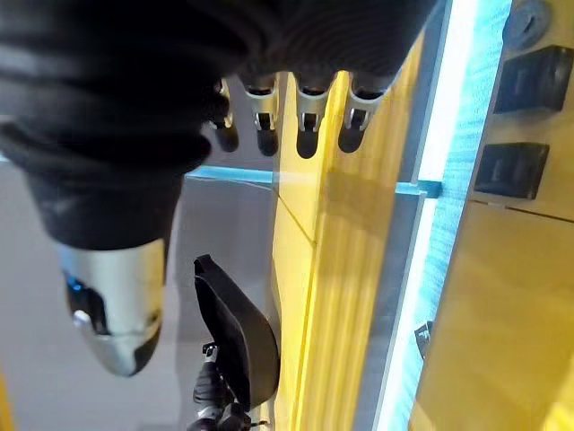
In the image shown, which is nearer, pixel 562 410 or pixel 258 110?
pixel 258 110

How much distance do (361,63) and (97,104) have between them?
7.6cm

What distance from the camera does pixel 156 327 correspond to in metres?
0.09

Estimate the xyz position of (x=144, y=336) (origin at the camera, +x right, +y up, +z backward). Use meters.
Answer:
(-0.041, -0.034, -0.091)

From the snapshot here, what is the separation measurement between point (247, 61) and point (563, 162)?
0.29 metres

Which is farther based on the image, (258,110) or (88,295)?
(258,110)

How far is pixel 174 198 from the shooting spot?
72mm

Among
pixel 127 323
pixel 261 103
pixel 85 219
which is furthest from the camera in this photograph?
pixel 261 103

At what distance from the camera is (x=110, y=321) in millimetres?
82

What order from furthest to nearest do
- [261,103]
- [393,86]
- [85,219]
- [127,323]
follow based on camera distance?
[393,86] → [261,103] → [127,323] → [85,219]

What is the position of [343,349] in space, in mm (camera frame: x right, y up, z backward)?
(66, -112, -265)

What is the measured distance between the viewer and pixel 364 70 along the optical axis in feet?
0.30

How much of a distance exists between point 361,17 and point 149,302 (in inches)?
3.90

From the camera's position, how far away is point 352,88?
0.11 m

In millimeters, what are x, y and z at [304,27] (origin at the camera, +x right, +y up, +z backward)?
(8, 51, -72)

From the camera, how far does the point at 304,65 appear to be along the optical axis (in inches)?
3.32

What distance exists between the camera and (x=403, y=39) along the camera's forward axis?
0.09m

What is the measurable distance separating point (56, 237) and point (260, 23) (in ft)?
0.22

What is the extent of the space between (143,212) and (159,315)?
0.134ft

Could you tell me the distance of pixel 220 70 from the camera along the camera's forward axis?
0.06 meters

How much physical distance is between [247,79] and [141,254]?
7.0 centimetres

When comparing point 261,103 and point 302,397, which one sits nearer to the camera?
point 261,103

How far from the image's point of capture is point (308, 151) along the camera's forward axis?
0.16 metres
